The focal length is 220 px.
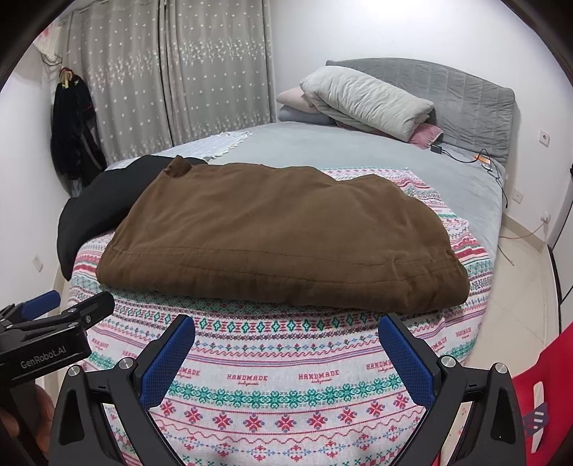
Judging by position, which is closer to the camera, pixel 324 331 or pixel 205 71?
pixel 324 331

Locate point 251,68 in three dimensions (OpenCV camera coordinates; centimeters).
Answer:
(-44.5, -229.8, 204.5)

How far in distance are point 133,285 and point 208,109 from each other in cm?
257.0

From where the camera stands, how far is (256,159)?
765 mm

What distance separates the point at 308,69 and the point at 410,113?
5.310 ft

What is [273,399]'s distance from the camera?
177 millimetres

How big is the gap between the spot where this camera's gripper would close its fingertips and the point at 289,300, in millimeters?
123

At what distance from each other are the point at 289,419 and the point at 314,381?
48mm

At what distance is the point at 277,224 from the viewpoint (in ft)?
0.974

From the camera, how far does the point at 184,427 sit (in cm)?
14.4

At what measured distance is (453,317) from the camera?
228mm

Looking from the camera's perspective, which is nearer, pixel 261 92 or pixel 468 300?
pixel 468 300

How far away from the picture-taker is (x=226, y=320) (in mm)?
253

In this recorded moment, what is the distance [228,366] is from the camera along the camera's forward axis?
0.675ft

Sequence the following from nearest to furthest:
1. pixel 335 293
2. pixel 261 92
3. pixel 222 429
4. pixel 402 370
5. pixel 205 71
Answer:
pixel 402 370 < pixel 222 429 < pixel 335 293 < pixel 205 71 < pixel 261 92

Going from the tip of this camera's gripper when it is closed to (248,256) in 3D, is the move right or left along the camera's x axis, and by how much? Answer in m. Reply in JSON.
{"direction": "left", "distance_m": 0.045}

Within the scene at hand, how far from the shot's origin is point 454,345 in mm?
198

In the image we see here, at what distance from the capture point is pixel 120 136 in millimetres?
1567

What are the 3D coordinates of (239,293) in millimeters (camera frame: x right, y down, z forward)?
(-56, 50, 253)

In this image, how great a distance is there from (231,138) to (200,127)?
4.504ft

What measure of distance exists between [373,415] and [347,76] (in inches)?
68.11

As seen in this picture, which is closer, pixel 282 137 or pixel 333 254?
pixel 333 254

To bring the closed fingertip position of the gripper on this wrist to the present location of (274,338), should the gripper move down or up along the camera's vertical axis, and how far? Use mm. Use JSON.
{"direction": "down", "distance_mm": 61}

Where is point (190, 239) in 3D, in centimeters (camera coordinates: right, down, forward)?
(-12.8, -1.5, 27.3)

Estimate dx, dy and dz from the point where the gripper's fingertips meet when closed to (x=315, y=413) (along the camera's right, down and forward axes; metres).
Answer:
(0.026, 0.114, 0.034)

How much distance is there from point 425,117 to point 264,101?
2.151m

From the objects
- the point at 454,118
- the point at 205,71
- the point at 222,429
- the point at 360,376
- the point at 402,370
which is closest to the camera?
the point at 402,370
